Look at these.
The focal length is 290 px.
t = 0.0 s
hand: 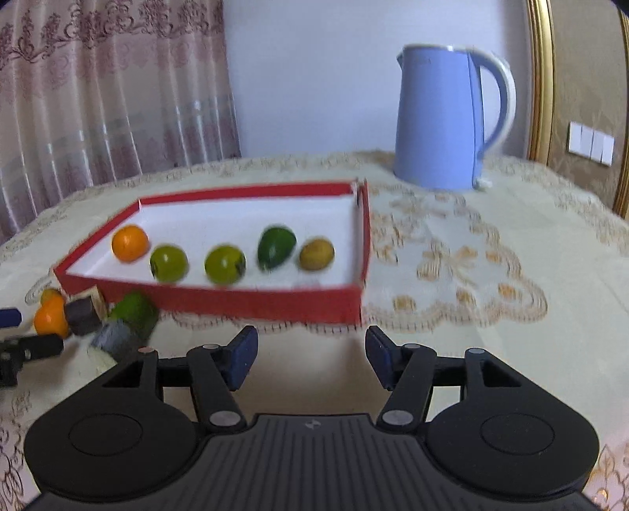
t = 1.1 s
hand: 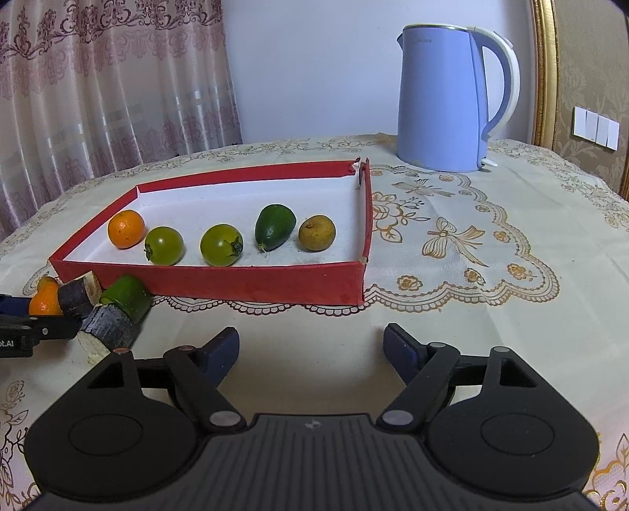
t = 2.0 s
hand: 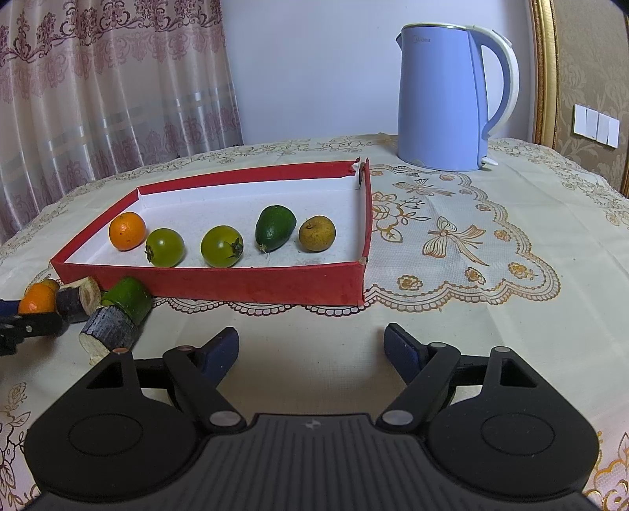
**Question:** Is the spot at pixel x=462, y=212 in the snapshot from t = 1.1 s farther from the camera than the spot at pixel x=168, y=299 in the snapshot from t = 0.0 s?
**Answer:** Yes.

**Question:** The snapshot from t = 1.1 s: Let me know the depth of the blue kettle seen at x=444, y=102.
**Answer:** 33.9 centimetres.

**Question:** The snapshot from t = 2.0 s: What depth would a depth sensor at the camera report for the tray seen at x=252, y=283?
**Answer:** 18.0 centimetres.

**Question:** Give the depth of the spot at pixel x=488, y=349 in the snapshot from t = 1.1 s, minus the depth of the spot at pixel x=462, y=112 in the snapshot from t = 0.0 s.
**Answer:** -20.2 centimetres.

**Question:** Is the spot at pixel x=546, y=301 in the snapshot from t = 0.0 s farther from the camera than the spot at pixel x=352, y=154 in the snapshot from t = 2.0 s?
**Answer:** No.

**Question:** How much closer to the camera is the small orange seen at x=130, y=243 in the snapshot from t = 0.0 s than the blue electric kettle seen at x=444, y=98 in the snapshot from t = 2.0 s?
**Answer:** 6.9 centimetres.

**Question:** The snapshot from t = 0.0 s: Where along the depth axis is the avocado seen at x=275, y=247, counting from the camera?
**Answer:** 24.5 centimetres.

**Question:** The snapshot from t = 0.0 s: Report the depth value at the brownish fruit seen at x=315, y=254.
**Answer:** 23.4 centimetres.

